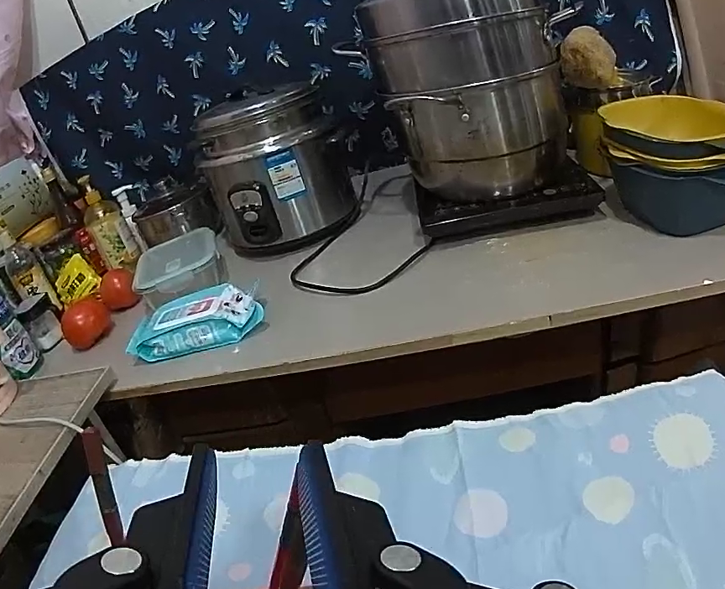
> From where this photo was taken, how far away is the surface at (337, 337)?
The surface at (337, 337) sits about 61.1 cm away.
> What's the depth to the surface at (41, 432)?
Estimated at 53.4 cm.
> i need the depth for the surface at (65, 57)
Somewhere near 95.8 cm.
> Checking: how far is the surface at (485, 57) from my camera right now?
That's 62.5 cm.
